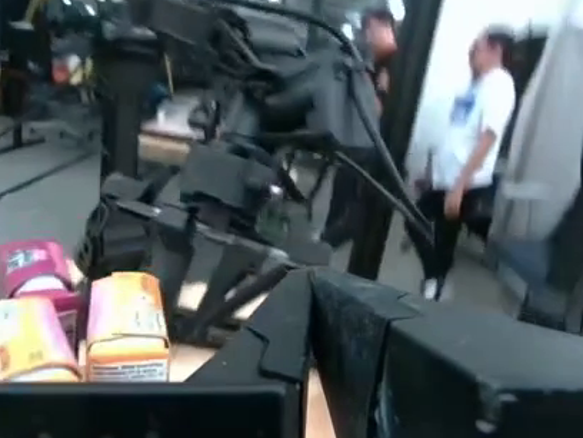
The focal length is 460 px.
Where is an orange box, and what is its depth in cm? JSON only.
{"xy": [127, 354], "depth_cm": 22.0}
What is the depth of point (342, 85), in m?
0.35
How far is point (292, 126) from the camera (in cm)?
35.8
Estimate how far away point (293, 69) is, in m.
0.36
